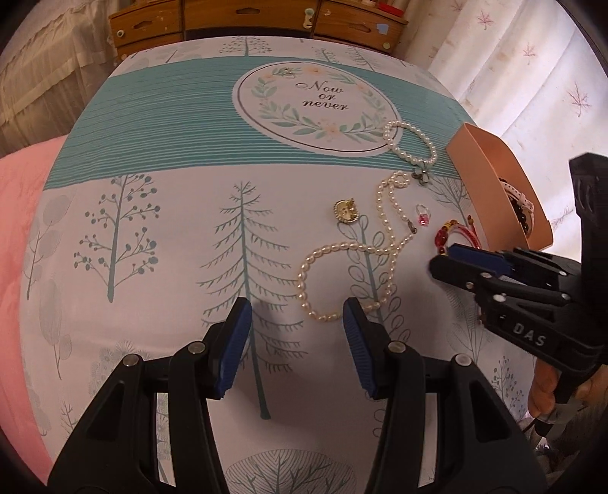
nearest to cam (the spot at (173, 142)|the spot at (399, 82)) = spot at (173, 142)
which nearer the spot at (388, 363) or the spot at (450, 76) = spot at (388, 363)
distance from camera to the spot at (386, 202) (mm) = 186
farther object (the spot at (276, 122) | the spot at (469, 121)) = spot at (469, 121)
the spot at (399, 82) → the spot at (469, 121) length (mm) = 162
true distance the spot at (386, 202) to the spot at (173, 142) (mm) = 196
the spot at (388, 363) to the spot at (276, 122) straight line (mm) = 213
